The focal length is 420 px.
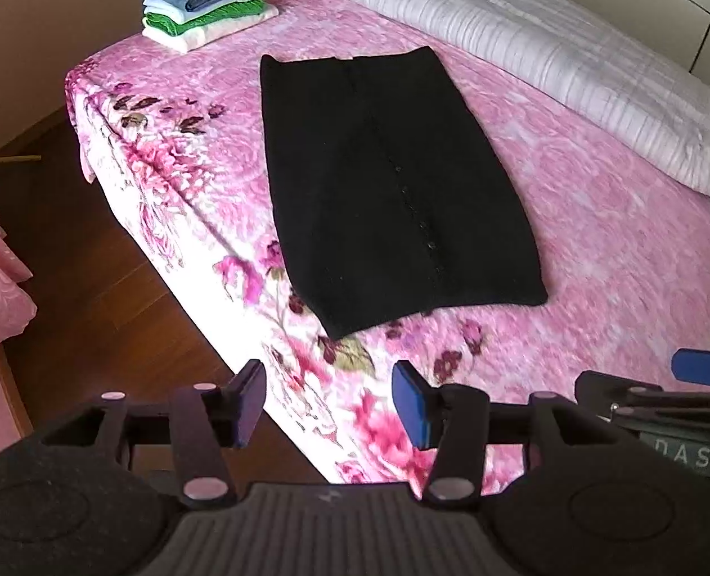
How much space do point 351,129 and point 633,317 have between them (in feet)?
1.820

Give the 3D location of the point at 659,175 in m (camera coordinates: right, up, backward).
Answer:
(0.676, 0.240, -0.726)

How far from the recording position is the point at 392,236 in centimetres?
57.5

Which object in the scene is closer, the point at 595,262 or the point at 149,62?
the point at 595,262

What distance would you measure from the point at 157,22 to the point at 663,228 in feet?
3.825

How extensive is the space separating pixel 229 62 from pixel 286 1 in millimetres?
394

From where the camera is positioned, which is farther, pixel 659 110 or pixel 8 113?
pixel 8 113

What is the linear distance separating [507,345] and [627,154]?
0.594 metres

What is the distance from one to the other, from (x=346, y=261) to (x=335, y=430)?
224mm

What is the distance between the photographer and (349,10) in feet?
3.277

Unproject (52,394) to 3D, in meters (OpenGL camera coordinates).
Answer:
(-0.848, -0.311, -0.942)

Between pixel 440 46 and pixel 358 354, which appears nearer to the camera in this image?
pixel 358 354

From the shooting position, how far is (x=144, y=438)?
8.5 centimetres

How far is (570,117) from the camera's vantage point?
799 mm

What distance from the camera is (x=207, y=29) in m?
0.831

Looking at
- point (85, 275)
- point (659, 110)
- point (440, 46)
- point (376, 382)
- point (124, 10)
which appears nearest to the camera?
point (376, 382)

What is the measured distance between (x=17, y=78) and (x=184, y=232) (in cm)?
148.3

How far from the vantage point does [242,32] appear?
903 mm

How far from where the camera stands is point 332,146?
0.658 m

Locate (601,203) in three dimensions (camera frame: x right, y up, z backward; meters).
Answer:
(0.453, 0.151, -0.667)

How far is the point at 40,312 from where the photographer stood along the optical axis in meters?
1.059

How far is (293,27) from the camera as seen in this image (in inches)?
36.45

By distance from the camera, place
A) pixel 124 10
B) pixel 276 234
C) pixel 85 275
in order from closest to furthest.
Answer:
pixel 276 234, pixel 85 275, pixel 124 10
